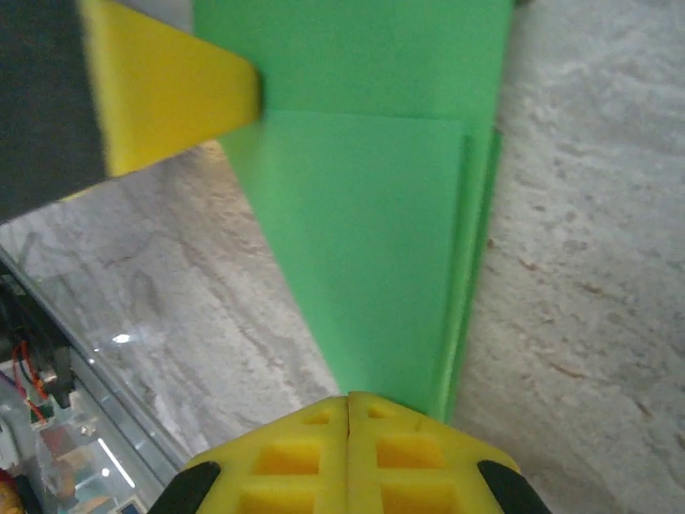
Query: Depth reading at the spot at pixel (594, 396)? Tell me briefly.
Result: 7.5 centimetres from the camera.
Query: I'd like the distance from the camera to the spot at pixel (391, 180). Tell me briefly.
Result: Approximately 8.8 centimetres.
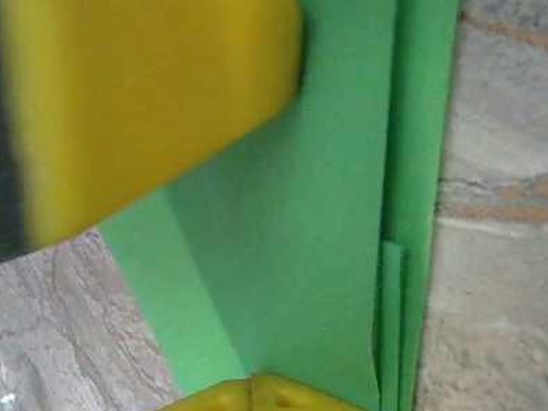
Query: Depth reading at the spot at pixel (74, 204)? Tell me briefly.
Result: 5.4 centimetres from the camera.
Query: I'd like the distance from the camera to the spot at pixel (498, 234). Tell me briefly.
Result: Approximately 6.2 centimetres.
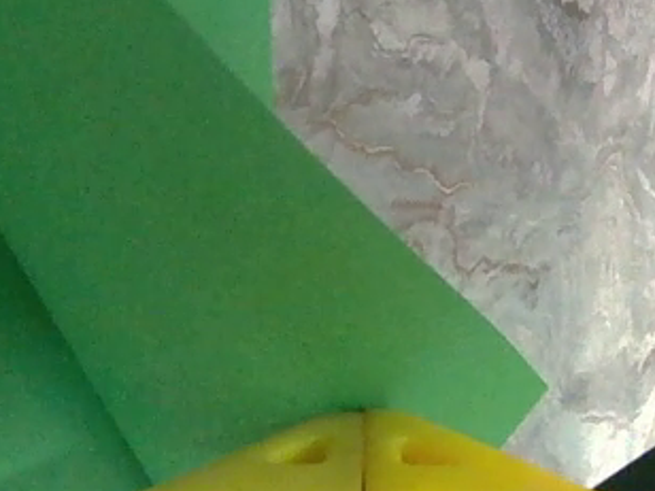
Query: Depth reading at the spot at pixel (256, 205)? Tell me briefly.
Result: 7.1 centimetres from the camera.
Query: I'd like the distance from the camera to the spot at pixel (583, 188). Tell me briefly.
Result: Approximately 26.6 centimetres.
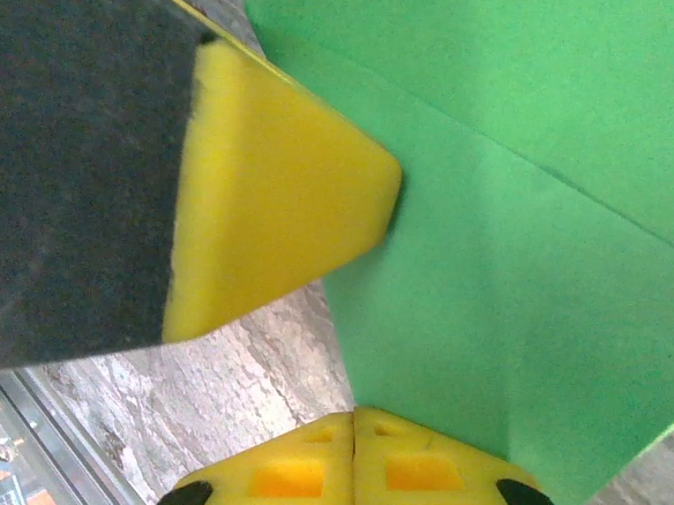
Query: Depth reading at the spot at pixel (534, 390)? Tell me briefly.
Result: 6.9 centimetres from the camera.
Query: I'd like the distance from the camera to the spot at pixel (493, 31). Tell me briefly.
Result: Approximately 6.4 centimetres.
